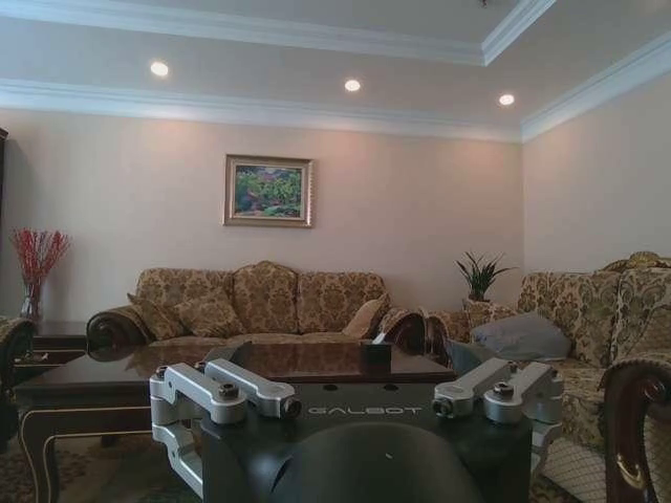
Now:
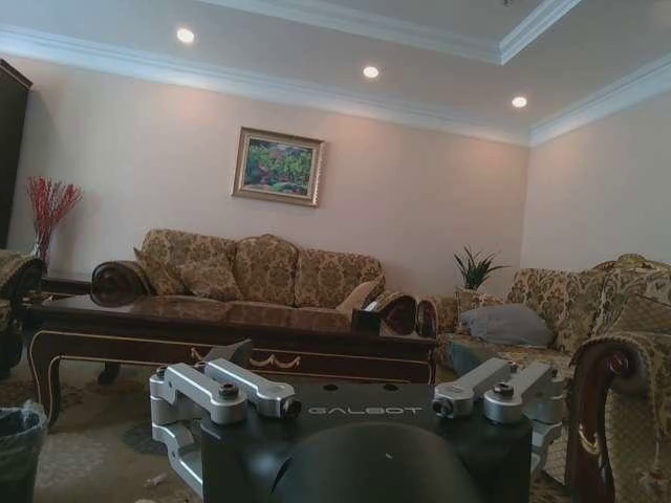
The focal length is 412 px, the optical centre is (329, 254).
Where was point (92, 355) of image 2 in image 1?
[90, 430]
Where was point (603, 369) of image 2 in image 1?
[636, 394]
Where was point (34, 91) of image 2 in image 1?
[10, 141]
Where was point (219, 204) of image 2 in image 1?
[212, 236]
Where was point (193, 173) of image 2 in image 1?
[182, 206]
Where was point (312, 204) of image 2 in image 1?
[307, 225]
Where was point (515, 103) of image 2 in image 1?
[502, 101]
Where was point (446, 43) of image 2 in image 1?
[426, 50]
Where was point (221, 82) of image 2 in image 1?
[202, 111]
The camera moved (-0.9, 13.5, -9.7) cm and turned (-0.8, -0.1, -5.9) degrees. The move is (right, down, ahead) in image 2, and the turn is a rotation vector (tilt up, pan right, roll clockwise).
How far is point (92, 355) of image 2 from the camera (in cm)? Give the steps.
Match in image 1: (90, 430)
Lens distortion: small
Without the rotation = (90, 430) rotated by (0.8, 0.1, 5.9) degrees = (76, 398)
Shift in y = 398 − 355 = 43 px
Pixels from centre = 398 − 254 = 144 px
Depth = (focal length × move down − pixels from centre × move ahead) / shift = (412 × 13.5 − 144 × (-9.7)) / 43 = (5562 − (-1396.8)) / 43 = 6958.8 / 43 = 161.8 cm
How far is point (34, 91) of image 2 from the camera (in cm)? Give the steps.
Match in image 1: (10, 141)
Lens distortion: small
Without the rotation = (10, 141) rotated by (0.8, 0.1, 5.9) degrees = (23, 103)
Shift in y = 103 − 91 = 12 px
Pixels from centre = 103 − 254 = -151 px
Depth = (focal length × move down − pixels from centre × move ahead) / shift = (412 × 13.5 − (-151) × (-9.7)) / 12 = (5562 − 1464.7) / 12 = 4097.3 / 12 = 341.4 cm
